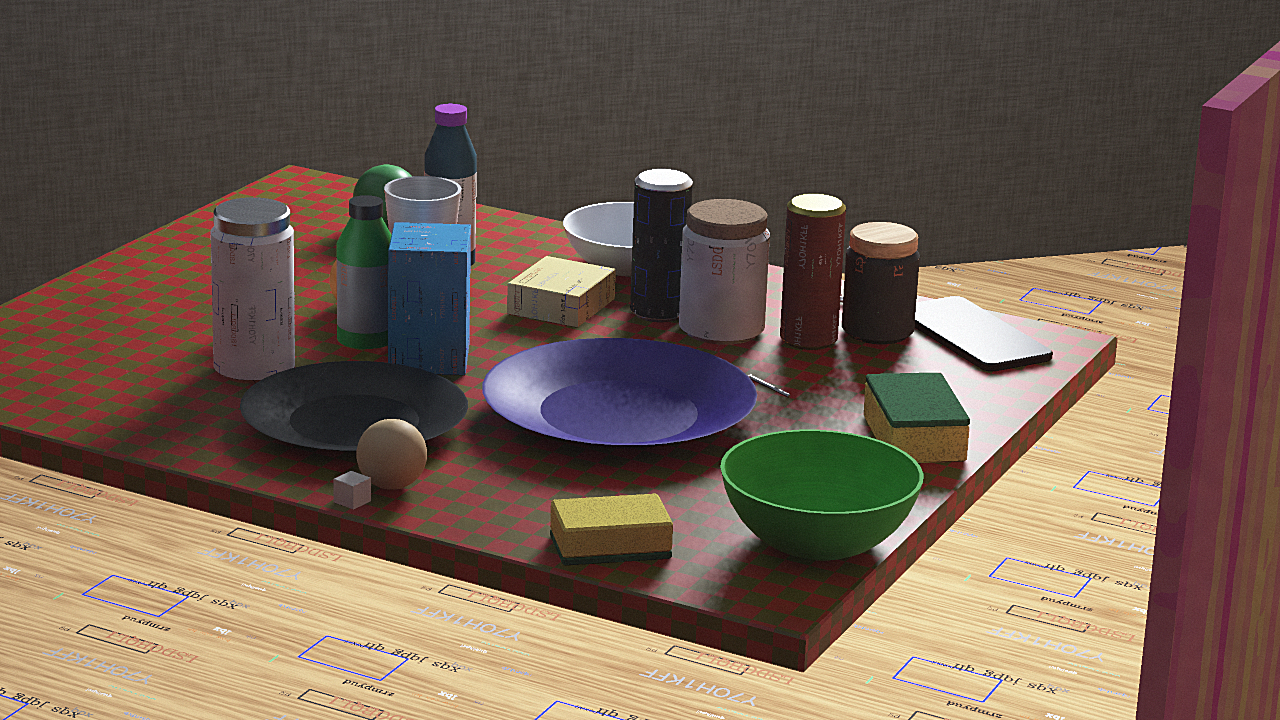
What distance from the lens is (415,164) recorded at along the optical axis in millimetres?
5240

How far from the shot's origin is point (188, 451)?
2.480 meters

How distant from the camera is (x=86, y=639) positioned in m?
4.150

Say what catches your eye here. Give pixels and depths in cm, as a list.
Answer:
- jar (724,271): 270.4 cm
- bowl (821,486): 240.8 cm

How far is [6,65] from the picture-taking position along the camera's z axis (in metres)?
4.956

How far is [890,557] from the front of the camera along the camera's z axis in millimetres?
2344

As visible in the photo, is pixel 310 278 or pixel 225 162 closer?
pixel 310 278

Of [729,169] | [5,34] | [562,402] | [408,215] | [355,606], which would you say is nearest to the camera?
[562,402]

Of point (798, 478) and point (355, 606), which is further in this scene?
point (355, 606)

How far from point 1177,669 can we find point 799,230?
2.374 ft

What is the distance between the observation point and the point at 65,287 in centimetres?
281.4

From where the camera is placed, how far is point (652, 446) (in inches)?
99.19

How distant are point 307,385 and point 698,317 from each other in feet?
1.218

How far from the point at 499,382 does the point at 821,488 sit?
0.332 m

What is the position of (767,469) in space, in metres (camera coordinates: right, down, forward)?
(0.102, 0.087, 2.400)

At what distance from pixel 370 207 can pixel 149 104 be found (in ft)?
8.143

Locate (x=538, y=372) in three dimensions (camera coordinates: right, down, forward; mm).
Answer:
(-89, 11, 2628)

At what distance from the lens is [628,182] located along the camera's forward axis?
211.69 inches
